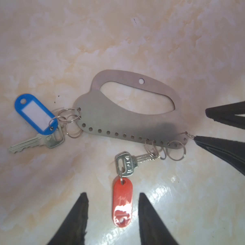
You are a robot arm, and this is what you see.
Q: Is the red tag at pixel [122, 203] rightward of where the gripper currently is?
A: yep
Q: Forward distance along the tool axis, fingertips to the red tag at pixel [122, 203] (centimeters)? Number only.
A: 3.7
